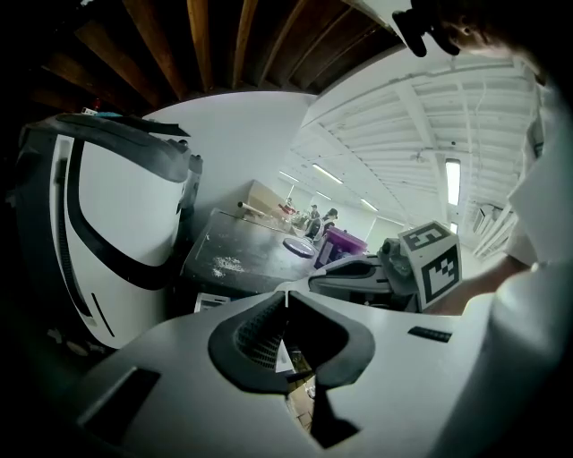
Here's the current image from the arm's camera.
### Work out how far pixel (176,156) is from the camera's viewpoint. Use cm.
Roughly 32.1 cm

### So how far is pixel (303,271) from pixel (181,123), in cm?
Roughly 174.7 cm

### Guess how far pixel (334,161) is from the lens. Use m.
Roughly 3.271 m

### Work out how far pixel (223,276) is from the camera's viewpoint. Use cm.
Roughly 24.0 cm

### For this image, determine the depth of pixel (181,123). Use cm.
Roughly 98.3 cm

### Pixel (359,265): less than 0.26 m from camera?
Yes

